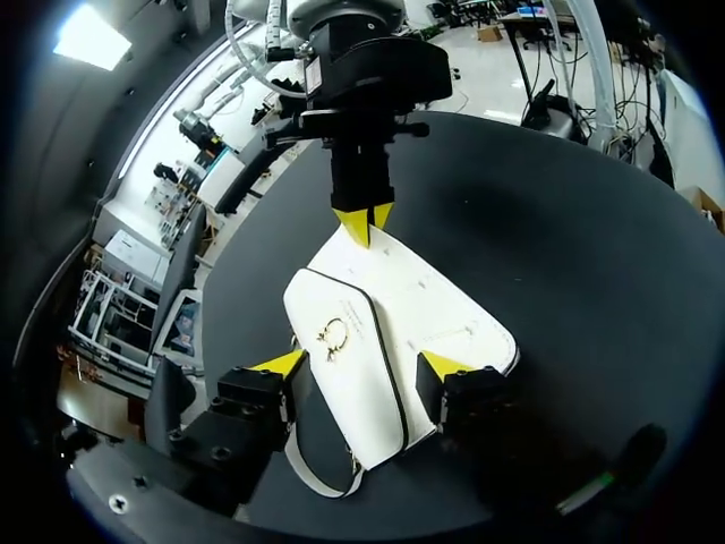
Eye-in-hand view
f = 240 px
The distance between the lens and point (462, 81) is 181.0cm.
The distance between the lens and point (284, 190) is 56.3cm.
The distance between the lens and point (236, 312) is 42.9cm.
The distance between the lens and point (338, 421) is 15.4cm.
The distance between the lens and point (349, 385) is 15.6cm.
The distance between the lens and point (377, 305) is 17.9cm.
Measured from the camera, point (495, 143) is 24.3cm away.
